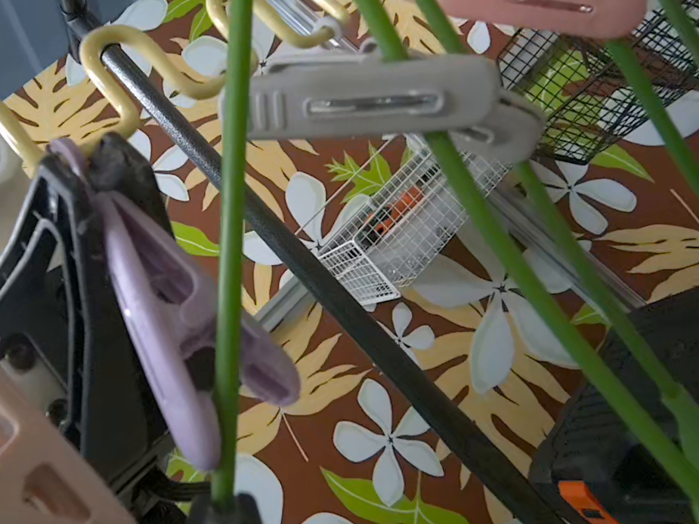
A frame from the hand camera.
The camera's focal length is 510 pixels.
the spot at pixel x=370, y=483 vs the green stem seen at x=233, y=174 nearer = The green stem seen at x=233, y=174.
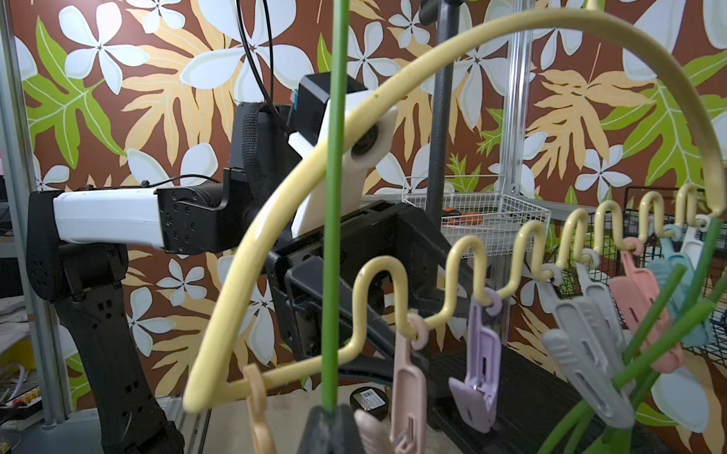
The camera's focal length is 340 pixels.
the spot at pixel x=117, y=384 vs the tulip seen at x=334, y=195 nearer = The tulip seen at x=334, y=195.
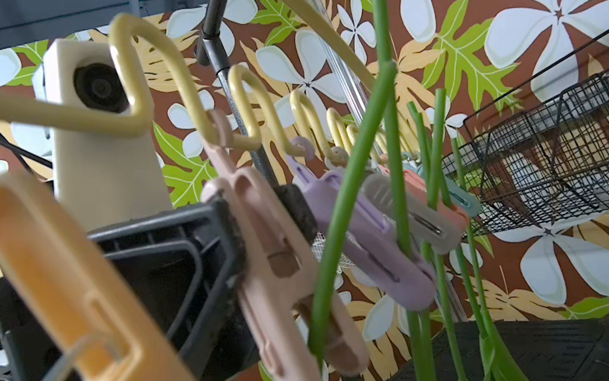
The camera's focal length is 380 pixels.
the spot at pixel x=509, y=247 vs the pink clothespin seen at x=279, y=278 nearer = The pink clothespin seen at x=279, y=278.
